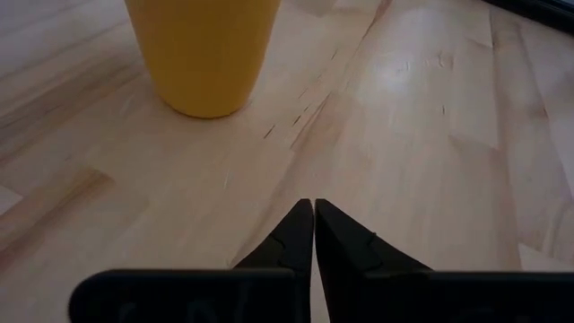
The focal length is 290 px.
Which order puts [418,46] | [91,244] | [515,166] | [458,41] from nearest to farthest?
[91,244]
[515,166]
[418,46]
[458,41]

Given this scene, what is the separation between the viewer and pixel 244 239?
0.447ft

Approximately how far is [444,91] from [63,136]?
280 mm

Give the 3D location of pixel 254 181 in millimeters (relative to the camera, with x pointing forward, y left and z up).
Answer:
(157, 19, -9)

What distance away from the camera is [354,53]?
0.860 ft

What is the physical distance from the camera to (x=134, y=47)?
7.98 inches

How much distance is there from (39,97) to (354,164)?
184mm

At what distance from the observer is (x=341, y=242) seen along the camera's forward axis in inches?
2.75

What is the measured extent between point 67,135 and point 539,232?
0.911ft

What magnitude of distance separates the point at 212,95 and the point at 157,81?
0.032 m

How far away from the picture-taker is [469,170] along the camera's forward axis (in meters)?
0.199

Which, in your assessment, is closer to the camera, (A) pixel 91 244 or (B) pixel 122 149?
(A) pixel 91 244

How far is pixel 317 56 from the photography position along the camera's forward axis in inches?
9.64

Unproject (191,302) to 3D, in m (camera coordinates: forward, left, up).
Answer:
(0.035, 0.012, -0.017)

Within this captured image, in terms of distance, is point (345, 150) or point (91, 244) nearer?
point (91, 244)

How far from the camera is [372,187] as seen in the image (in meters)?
0.172

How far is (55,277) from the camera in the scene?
0.361 ft

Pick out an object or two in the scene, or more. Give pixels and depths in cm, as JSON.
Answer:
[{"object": "yellow-orange cup", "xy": [204, 49], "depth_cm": 13.4}]
